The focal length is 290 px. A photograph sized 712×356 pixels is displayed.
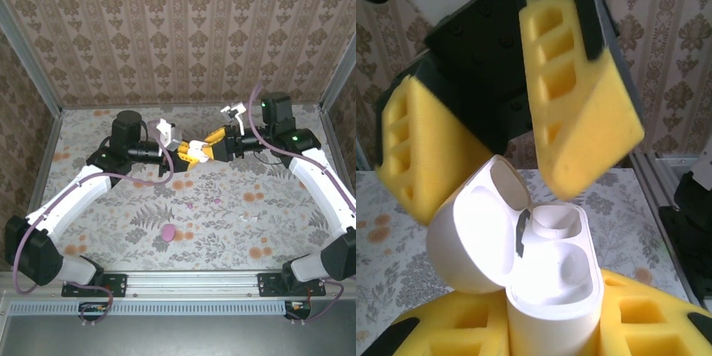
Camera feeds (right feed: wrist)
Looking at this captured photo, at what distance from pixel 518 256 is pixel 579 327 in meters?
0.021

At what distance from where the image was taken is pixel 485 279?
0.179ft

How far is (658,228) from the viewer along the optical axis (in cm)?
53.9

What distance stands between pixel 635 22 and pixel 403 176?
2.018 ft

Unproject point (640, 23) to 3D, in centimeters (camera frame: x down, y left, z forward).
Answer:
(-31.4, -21.7, 57.2)

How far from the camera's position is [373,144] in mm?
766

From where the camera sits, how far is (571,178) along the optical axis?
8.0cm

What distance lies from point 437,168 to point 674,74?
66.4 centimetres

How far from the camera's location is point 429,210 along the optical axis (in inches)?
4.00

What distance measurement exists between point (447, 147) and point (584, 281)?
0.081 meters

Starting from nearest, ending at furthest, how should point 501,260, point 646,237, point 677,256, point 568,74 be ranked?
point 501,260
point 568,74
point 677,256
point 646,237

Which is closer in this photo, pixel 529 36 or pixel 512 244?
pixel 512 244

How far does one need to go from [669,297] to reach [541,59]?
0.242 ft

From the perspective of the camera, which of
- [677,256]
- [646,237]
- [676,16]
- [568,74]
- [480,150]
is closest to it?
[568,74]

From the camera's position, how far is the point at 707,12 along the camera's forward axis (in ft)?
1.820

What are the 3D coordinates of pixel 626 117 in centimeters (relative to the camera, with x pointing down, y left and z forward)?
(-1.8, -2.7, 8.3)

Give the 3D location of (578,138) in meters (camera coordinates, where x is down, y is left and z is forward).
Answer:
(-0.011, -0.012, 0.077)

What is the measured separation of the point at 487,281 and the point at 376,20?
2.310ft

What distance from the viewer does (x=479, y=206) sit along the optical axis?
0.211ft

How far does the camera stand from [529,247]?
7.4 centimetres

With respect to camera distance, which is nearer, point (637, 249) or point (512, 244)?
point (512, 244)

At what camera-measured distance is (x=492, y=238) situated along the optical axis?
0.203 ft

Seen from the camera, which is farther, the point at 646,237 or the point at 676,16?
the point at 676,16
